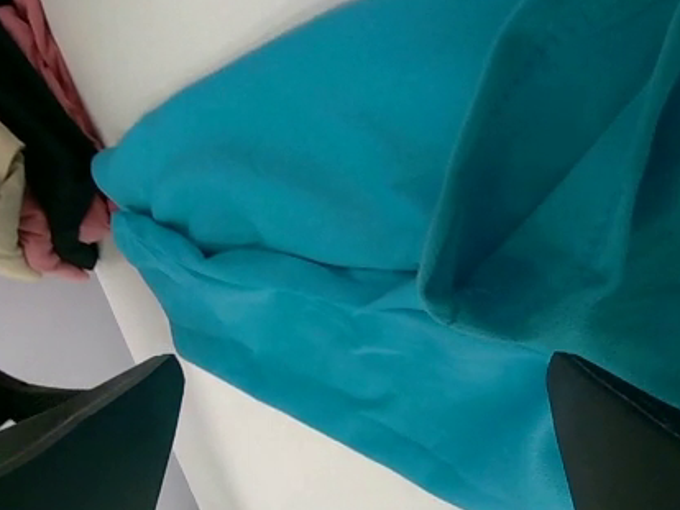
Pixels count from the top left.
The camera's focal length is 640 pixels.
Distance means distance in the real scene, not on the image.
1. How much distance lies between the spot at (201, 358) and the spot at (74, 166), point to point? Roughly is fine.
~7 inches
2. Which of these is closer to the viewer: the spot at (188, 333) or the spot at (316, 220)?
the spot at (316, 220)
3. Does the gap between the lens and the spot at (201, 358) exceed 50 inches? Return a boolean.
false
4. If I'm looking through this camera, how far away is the spot at (442, 273)? Roughly is fine.
~7 inches
5. Please report the distance between the lens and the spot at (74, 166). Roughly is fine.
~21 inches
6. Camera-to-spot at (140, 236) range? Roughly is fine.
~18 inches
